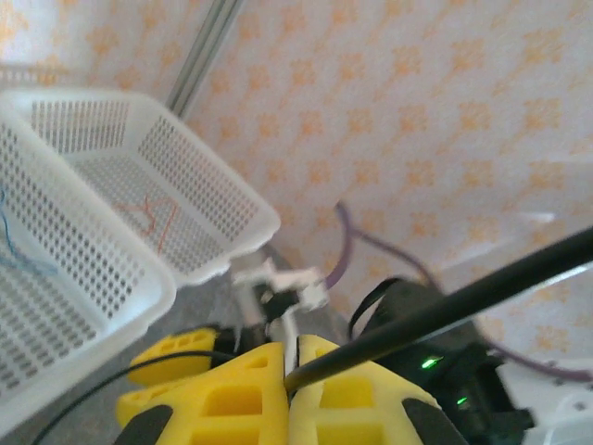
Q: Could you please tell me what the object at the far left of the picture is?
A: A white plastic basket.
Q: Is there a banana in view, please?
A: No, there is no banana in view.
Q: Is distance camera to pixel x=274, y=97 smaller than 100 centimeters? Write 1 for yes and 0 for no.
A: 1
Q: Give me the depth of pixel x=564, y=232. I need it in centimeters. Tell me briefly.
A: Somewhere near 56.9 centimeters.
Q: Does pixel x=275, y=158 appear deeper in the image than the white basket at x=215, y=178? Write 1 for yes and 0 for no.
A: 1
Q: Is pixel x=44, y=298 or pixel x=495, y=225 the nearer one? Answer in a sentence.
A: Pixel x=44, y=298 sits closer.
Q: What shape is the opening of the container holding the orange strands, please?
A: Rectangular with rounded corners.
